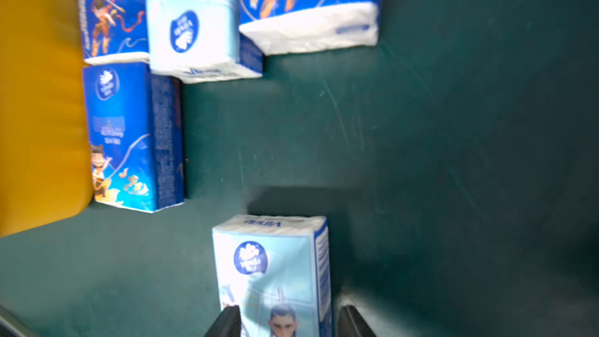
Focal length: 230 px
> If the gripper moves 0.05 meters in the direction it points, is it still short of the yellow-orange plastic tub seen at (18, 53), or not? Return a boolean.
true
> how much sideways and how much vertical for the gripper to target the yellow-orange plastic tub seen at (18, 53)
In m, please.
0.153 meters left and 0.098 meters up, then it's aligned.
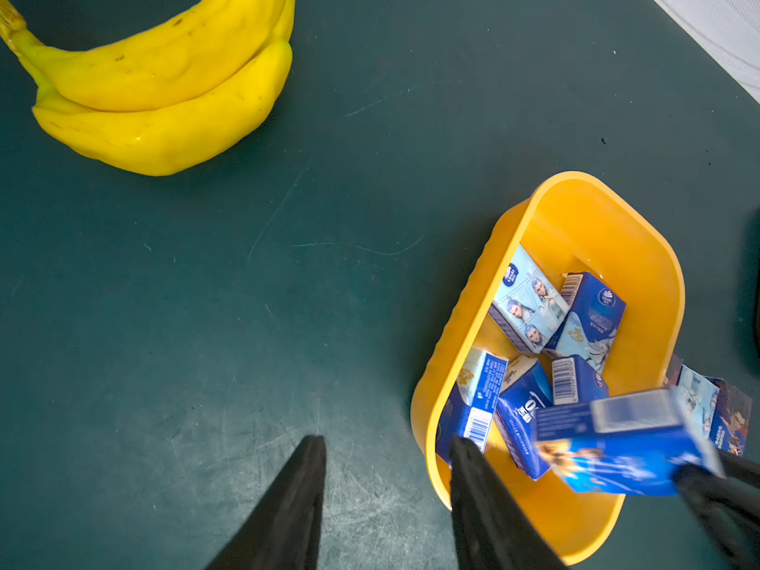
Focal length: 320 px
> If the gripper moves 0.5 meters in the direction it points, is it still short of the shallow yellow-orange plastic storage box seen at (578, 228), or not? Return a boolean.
false
